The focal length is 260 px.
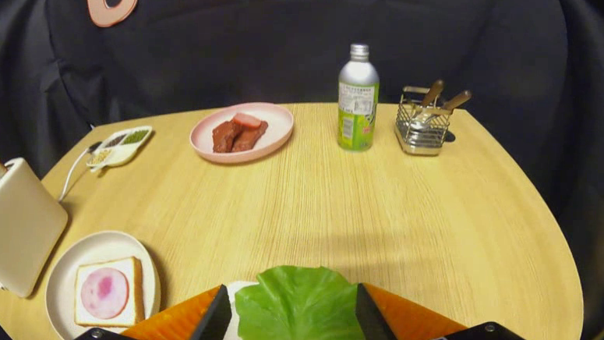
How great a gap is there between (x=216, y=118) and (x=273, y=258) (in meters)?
0.393

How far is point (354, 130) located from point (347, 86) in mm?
80

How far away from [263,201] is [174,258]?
145 millimetres

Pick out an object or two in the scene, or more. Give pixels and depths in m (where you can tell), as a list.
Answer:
- white toaster (13, 227)
- light wooden table (333, 224): 0.298 m
- wire basket (423, 124)
- pink plate (278, 122): 0.489 m
- cord (68, 176)
- white plate (60, 285)

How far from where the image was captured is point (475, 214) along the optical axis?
286 mm

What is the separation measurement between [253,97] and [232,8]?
0.302 m

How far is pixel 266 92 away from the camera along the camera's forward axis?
0.677 m

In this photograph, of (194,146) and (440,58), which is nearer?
(194,146)

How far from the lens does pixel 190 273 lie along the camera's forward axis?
0.247m

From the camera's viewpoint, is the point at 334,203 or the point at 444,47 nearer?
the point at 334,203

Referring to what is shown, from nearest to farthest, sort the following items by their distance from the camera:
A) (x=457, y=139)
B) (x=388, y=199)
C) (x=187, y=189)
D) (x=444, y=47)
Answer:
(x=388, y=199) < (x=187, y=189) < (x=457, y=139) < (x=444, y=47)

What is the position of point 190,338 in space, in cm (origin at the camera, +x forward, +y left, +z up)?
(7.5, 4.5, -7.8)

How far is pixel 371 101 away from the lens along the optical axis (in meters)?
0.339

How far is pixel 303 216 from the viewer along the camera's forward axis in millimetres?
311

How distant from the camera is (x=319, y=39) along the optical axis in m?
0.549

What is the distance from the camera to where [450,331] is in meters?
0.072

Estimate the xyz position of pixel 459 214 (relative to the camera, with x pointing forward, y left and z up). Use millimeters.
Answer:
(289, -210, -63)

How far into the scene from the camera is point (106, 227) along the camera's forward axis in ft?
1.002
